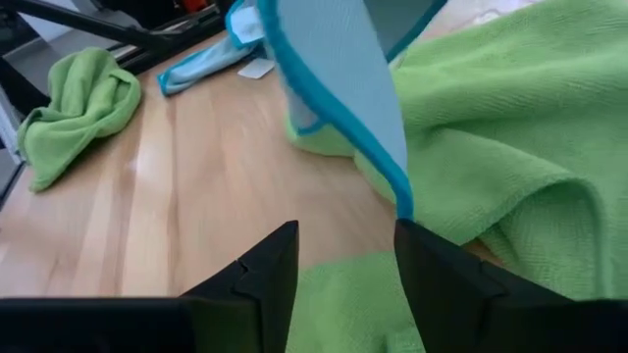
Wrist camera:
State the distance between the gripper fingertips and the blue hem at (x=324, y=103).

4.8 centimetres

